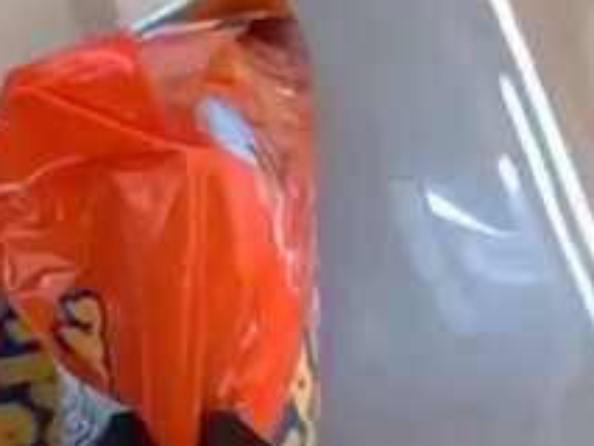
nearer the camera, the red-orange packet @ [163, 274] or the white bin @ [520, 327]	The red-orange packet.
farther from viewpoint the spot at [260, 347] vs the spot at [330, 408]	The spot at [330, 408].
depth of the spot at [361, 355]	25 cm.
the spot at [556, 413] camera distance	24 cm.
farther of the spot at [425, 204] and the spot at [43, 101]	The spot at [425, 204].
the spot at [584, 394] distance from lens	24 cm.
